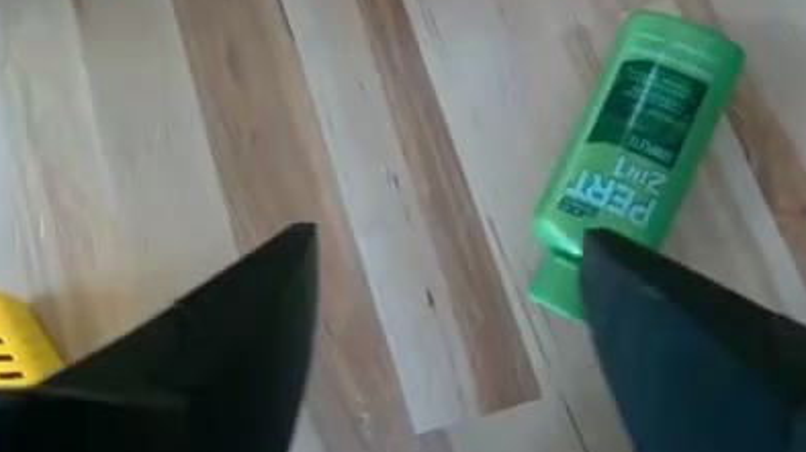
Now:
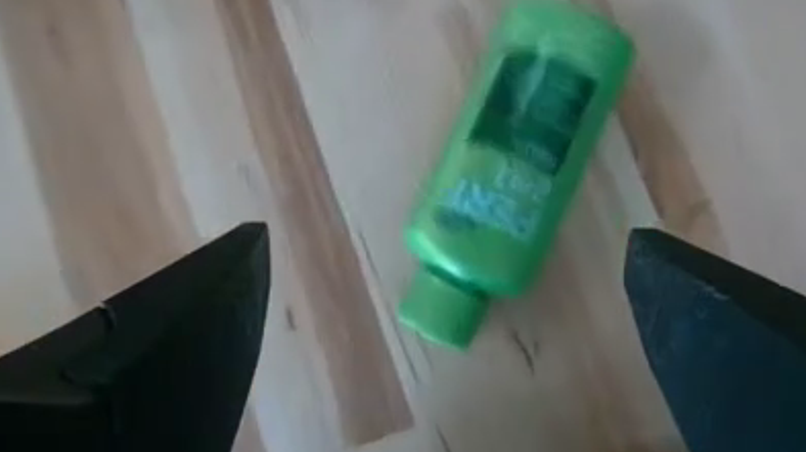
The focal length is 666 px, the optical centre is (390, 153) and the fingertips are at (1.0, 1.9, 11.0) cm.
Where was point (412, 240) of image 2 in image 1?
[539, 227]
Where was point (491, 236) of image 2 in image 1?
[611, 221]
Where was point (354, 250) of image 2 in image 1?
[486, 237]
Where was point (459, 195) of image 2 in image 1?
[581, 185]
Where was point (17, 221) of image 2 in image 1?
[203, 214]
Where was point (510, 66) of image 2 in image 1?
[626, 73]
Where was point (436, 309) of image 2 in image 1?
[563, 287]
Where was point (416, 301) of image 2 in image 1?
[544, 281]
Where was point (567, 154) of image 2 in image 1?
[681, 150]
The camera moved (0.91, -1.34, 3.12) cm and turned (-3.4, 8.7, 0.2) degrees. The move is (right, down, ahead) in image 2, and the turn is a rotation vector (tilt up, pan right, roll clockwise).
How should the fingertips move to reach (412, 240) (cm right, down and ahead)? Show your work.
Match in image 1: (539, 227)
Lens distortion: small
With the camera's turn undone = (539, 227) rotated by (3.4, -8.7, -0.2) degrees = (435, 186)
Shift in y = 186 − 240 = -54 px
Pixels from centre = 186 − 153 = 33 px
Depth = (focal length × move down − pixels from centre × move ahead) / shift = (666 × (-1.34) − 33 × 3.12) / (-54) = (-892.44 − 102.96) / (-54) = -995.4 / (-54) = 18.4 cm
Right of the camera = (x − centre x) × depth / focal length = (412 − 390) × 18.4 / 666 = 0.6 cm
Down from the camera = (y − centre y) × depth / focal length = (240 − 153) × 18.4 / 666 = 2.4 cm
From the fingertips = (right, down, depth) − fingertips = (0.6, 2.4, 18.4) − (1.0, 1.9, 11.0) = (-0.4, 0.5, 7.4) cm
Between the fingers? no
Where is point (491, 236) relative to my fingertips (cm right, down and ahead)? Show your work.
Match in image 1: (611, 221)
Lens distortion: small
With the camera's turn undone = (611, 221) rotated by (3.4, -8.7, -0.2) degrees = (503, 179)
Shift in y = 179 − 236 = -57 px
Pixels from centre = 179 − 153 = 26 px
Depth = (focal length × move down − pixels from centre × move ahead) / shift = (666 × (-1.34) − 26 × 3.12) / (-57) = (-892.44 − 81.12) / (-57) = -973.56 / (-57) = 17.1 cm
Right of the camera = (x − centre x) × depth / focal length = (491 − 390) × 17.1 / 666 = 2.6 cm
Down from the camera = (y − centre y) × depth / focal length = (236 − 153) × 17.1 / 666 = 2.1 cm
From the fingertips = (right, down, depth) − fingertips = (2.6, 2.1, 17.1) − (1.0, 1.9, 11.0) = (1.6, 0.2, 6.1) cm
Between the fingers? no
